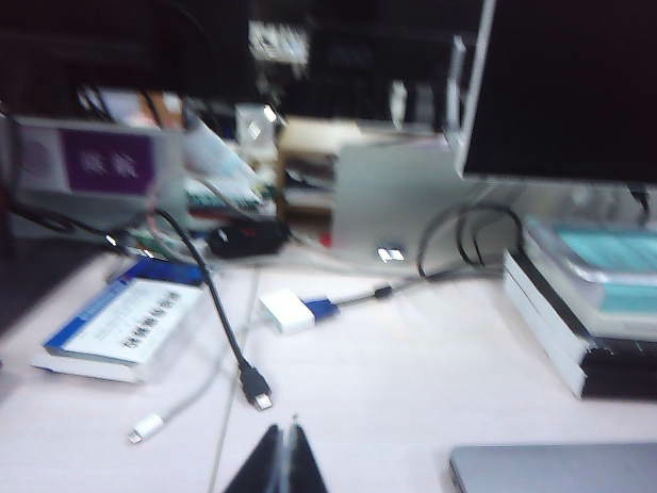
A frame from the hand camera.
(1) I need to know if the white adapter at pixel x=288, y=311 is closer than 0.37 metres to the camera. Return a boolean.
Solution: False
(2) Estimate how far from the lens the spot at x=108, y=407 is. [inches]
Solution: Approx. 16 inches.
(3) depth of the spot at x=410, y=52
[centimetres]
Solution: Approx. 74 centimetres.
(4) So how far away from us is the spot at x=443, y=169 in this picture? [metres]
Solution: Approx. 0.64 metres.
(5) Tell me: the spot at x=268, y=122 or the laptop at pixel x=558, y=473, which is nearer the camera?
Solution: The laptop at pixel x=558, y=473.
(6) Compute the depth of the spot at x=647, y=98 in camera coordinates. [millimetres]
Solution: Approx. 438 millimetres.
